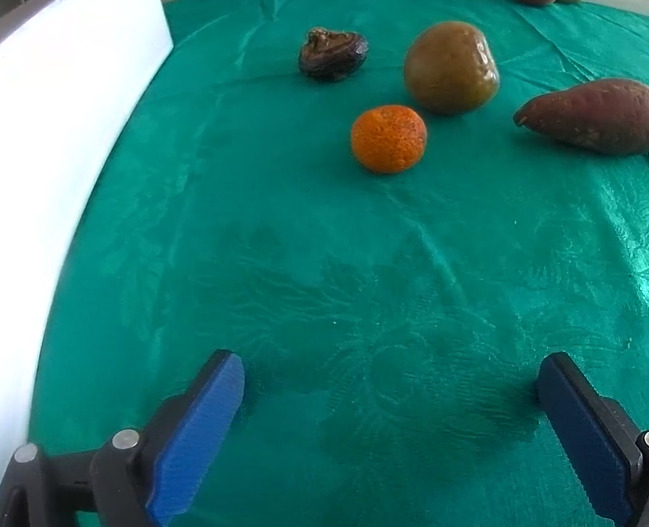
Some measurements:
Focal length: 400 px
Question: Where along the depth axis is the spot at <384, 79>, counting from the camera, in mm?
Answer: 213

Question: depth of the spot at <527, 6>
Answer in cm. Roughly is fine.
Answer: 29

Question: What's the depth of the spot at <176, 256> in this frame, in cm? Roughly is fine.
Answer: 15

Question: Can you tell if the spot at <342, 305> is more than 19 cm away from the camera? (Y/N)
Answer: N

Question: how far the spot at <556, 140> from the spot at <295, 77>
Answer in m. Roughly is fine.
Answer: 0.16

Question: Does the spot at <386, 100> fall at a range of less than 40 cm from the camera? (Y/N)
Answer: Y

